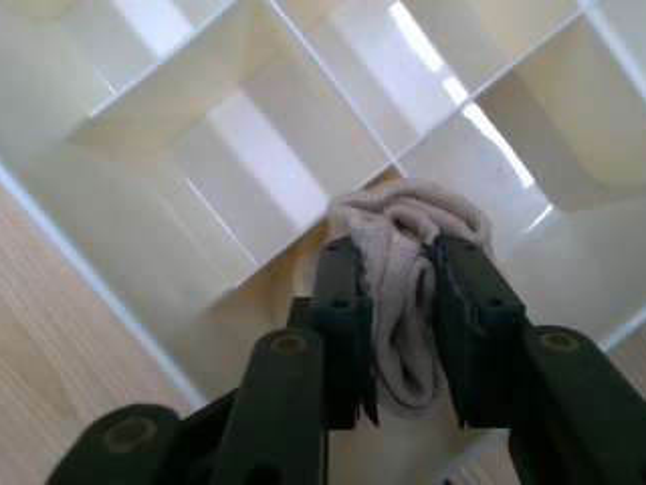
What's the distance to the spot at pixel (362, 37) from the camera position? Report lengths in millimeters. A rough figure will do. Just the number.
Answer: 156
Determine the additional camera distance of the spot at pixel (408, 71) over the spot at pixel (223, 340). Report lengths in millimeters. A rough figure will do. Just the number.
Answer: 40
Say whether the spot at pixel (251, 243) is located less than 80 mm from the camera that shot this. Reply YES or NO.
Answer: NO
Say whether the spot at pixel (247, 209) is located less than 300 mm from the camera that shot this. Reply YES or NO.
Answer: YES
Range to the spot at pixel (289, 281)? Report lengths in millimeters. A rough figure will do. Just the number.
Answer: 166
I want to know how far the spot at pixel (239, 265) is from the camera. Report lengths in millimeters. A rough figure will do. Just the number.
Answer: 169
